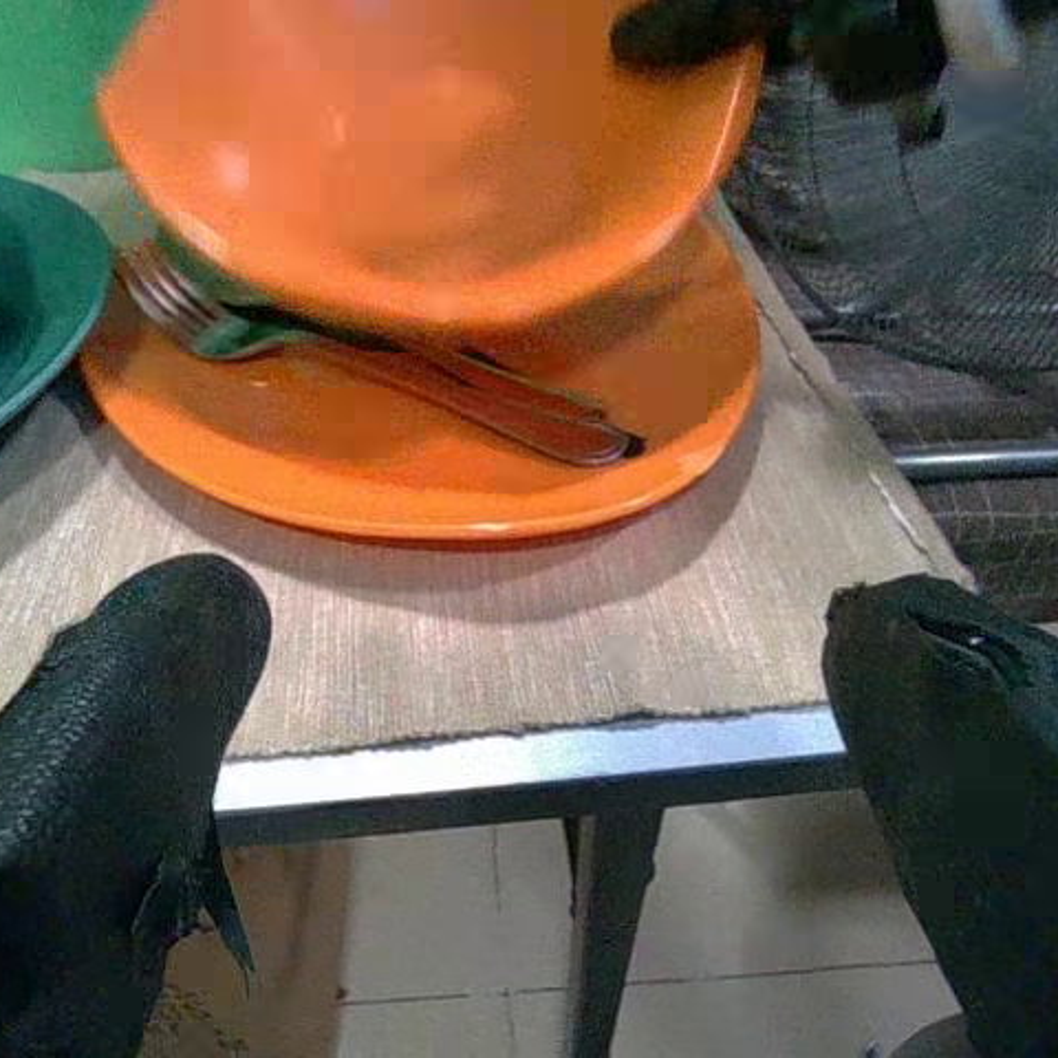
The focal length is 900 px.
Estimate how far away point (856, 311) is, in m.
0.774
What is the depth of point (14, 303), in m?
0.297
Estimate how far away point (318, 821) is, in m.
0.200
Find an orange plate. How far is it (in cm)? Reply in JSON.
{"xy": [311, 446], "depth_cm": 26.3}
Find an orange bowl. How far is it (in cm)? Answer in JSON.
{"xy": [428, 164], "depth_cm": 32.7}
